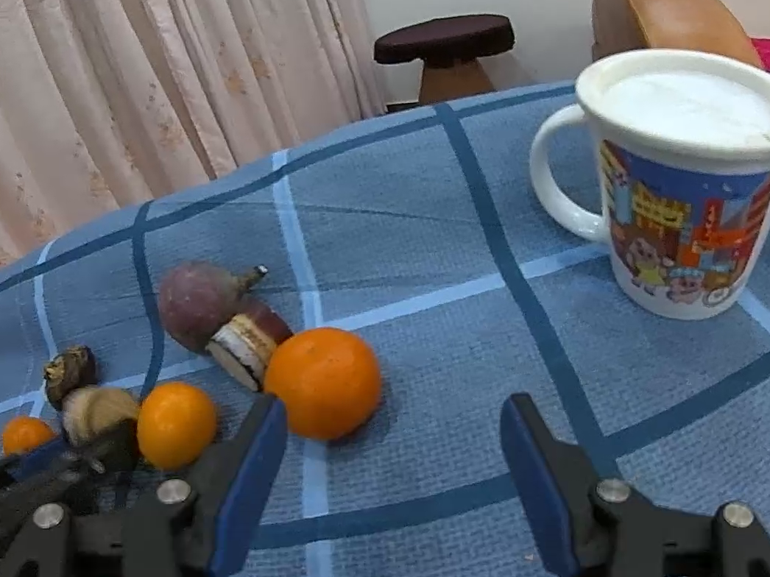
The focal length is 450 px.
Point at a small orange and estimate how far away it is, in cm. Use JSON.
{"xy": [323, 372], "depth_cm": 16.4}
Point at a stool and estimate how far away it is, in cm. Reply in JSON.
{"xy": [450, 46], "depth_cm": 161.4}
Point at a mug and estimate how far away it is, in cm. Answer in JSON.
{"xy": [691, 189], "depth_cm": 12.4}
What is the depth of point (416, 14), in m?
2.062
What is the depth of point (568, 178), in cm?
22.1
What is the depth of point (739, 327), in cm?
15.6
